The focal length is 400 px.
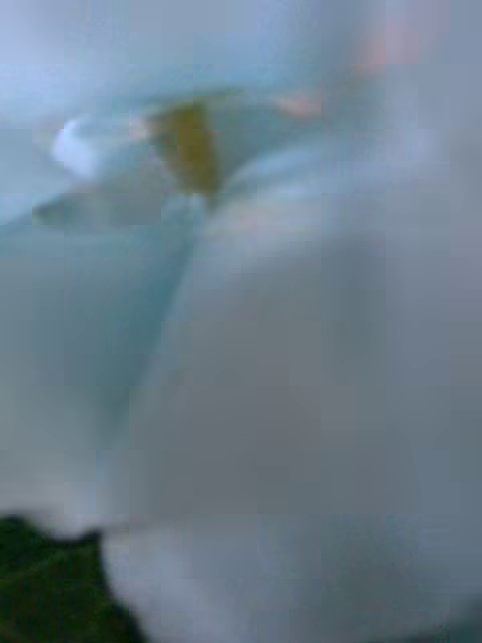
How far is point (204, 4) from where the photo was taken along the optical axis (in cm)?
11.8
